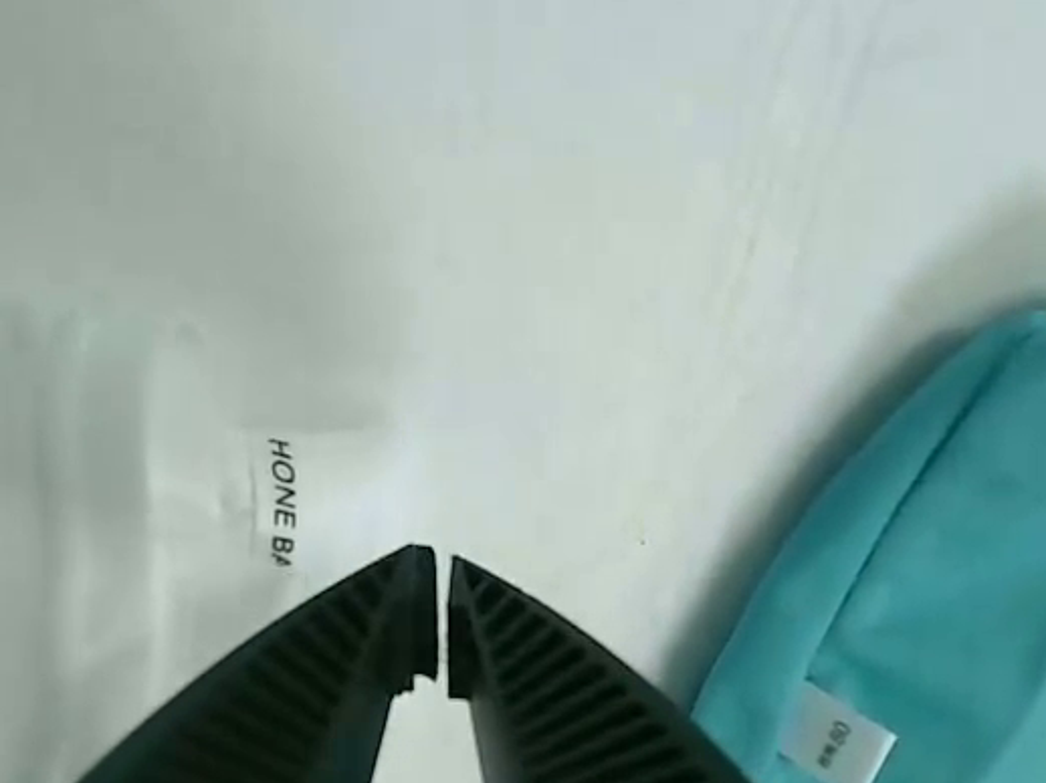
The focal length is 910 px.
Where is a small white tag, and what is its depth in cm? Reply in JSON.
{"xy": [837, 739], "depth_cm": 14.9}
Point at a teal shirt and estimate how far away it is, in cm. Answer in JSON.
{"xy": [954, 632], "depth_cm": 14.6}
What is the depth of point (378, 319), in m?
0.151
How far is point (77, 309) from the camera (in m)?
0.150
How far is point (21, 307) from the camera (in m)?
0.150
